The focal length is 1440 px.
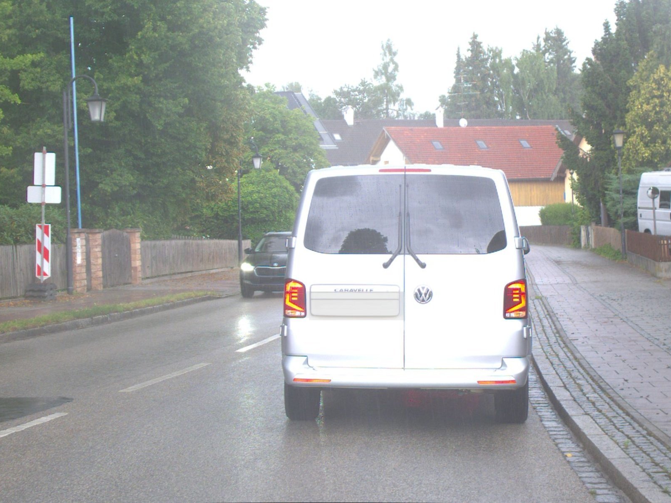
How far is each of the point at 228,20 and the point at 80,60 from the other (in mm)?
4343

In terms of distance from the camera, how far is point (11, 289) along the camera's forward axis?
2646 centimetres

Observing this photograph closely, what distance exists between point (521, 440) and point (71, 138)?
26.0 m

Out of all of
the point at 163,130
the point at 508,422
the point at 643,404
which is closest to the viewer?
the point at 508,422

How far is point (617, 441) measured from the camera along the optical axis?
9.63 metres

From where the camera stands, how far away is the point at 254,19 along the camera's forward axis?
43.8 meters

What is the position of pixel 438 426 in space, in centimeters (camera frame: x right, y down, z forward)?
(72, 121, 1006)

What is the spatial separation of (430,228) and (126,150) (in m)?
27.3

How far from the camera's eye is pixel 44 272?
2846cm

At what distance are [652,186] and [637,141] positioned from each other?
7.18m

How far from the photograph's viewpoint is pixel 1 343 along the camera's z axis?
18.2 m

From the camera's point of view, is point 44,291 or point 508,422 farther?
point 44,291

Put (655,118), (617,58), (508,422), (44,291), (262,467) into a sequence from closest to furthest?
(262,467) → (508,422) → (44,291) → (655,118) → (617,58)

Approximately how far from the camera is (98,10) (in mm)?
36267

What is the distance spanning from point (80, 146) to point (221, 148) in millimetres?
13491

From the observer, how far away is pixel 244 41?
1717 inches

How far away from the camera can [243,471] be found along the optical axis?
366 inches

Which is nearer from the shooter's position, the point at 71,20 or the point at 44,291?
the point at 44,291

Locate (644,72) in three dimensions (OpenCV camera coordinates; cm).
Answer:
(1130, -651, 5262)

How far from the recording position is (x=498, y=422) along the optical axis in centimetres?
999

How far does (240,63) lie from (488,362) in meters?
33.8

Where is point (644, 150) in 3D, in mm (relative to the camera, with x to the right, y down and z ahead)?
(10419, -3390, 48539)

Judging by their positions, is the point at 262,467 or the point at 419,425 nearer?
the point at 262,467
